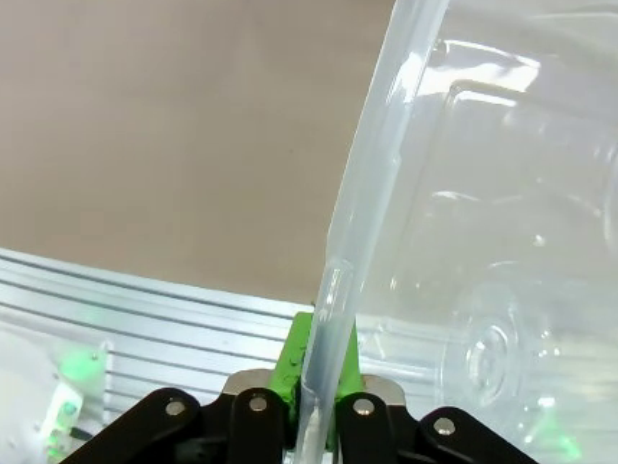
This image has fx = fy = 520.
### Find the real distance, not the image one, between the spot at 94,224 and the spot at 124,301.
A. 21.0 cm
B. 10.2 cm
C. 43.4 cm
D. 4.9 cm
A

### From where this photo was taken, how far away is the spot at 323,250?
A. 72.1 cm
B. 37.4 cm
B

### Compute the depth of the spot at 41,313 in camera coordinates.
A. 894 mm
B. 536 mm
B

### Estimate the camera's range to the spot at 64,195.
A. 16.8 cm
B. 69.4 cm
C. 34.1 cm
C

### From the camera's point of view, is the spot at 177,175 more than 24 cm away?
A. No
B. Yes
B

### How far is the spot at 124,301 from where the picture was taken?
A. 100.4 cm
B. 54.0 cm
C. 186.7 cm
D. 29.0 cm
B

